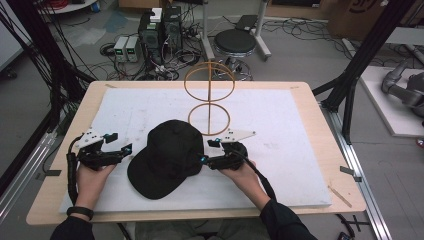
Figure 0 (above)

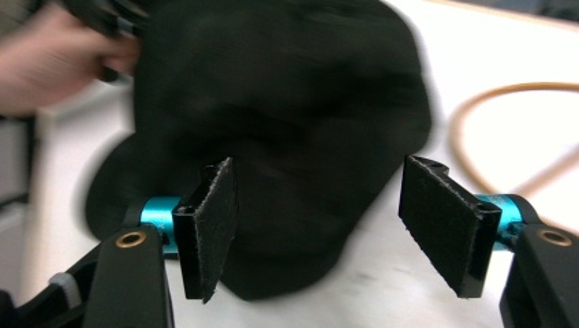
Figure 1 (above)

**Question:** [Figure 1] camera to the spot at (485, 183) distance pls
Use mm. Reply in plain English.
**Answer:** Roughly 178 mm.

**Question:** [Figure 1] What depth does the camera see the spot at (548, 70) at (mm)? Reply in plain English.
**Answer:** That's 248 mm.

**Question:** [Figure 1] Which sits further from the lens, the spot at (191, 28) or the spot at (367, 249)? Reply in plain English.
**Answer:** The spot at (367, 249).

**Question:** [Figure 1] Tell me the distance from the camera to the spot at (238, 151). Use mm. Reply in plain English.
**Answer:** 130 mm, roughly.

